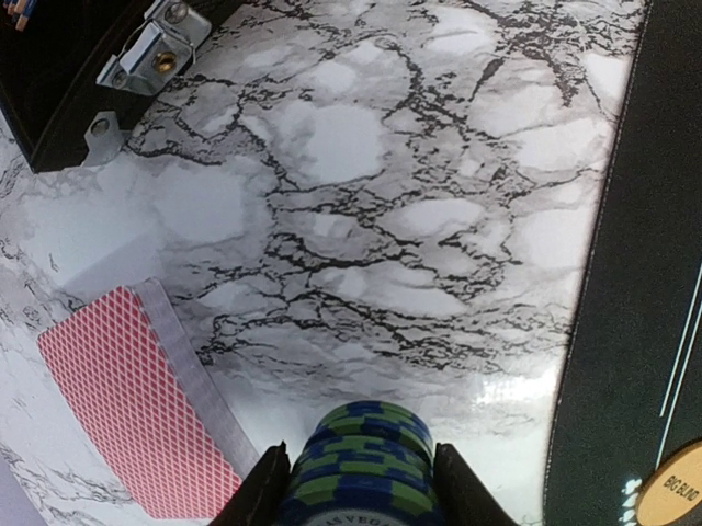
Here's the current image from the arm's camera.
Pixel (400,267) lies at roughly 9.8 cm from the camera.
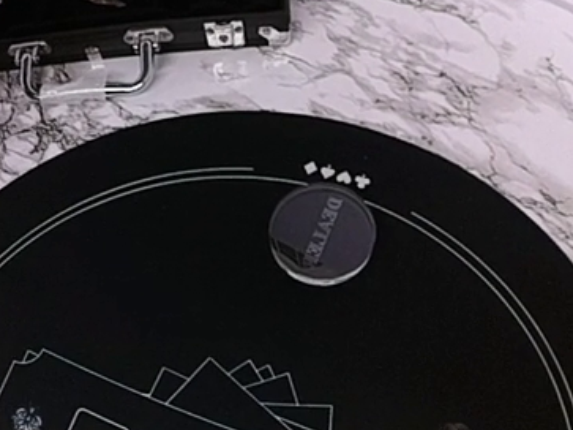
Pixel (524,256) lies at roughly 30.3 cm from the camera.
